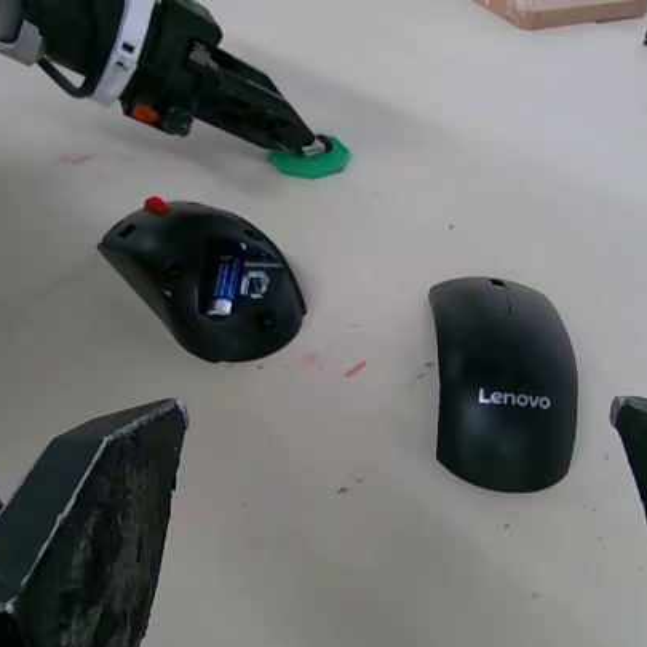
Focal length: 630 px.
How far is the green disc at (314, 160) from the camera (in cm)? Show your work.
Real span ≈ 4.7 cm
Edge pixels: (276, 169), (351, 152)
Apparent span = √((351 − 276)² + (169 − 152)²) = 77 px
Depth = focal length × real span ÷ apparent span = 630 × 4.7 ÷ 77 = 38.5 cm
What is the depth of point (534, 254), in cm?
32.7
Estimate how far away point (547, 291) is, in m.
0.31
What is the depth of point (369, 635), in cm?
19.2
